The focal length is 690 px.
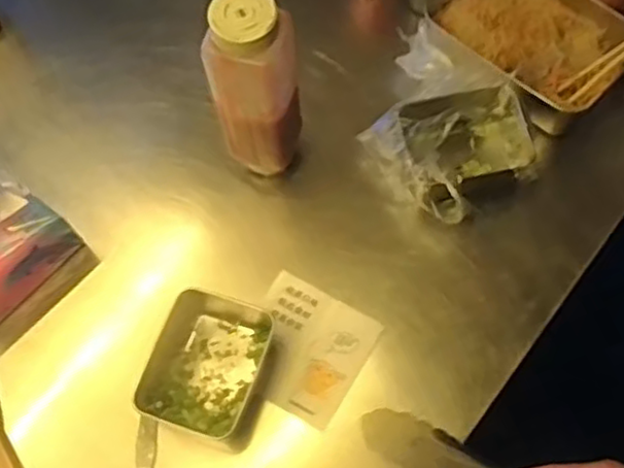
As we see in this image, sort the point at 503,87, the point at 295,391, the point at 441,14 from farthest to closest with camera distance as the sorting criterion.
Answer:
the point at 441,14
the point at 503,87
the point at 295,391

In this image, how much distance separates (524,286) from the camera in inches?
28.76

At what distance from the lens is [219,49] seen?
0.621m

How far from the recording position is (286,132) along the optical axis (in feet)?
2.438

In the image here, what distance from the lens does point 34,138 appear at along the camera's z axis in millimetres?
823

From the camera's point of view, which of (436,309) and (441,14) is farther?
(441,14)

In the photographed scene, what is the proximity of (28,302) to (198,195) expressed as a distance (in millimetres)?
220

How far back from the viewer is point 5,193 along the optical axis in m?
0.721

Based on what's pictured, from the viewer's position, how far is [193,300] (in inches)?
27.98

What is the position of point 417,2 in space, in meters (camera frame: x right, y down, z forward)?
(0.127, -0.272, 0.853)

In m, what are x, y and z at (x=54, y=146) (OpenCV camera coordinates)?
(-0.290, -0.096, 0.807)

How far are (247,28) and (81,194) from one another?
32.0cm

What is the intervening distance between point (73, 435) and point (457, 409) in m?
0.404

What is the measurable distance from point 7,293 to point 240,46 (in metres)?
0.349

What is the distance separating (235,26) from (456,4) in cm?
36.6

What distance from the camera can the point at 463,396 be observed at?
27.37 inches

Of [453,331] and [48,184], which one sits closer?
[453,331]

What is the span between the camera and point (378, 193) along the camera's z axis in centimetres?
88.5

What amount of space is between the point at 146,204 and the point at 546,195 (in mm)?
450

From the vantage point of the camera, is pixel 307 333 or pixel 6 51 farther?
pixel 6 51

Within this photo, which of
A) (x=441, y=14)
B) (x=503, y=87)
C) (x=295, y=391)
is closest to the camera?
(x=295, y=391)

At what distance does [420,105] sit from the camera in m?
0.789

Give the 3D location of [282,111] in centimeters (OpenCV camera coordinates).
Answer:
(-2.7, -11.5, 68.0)
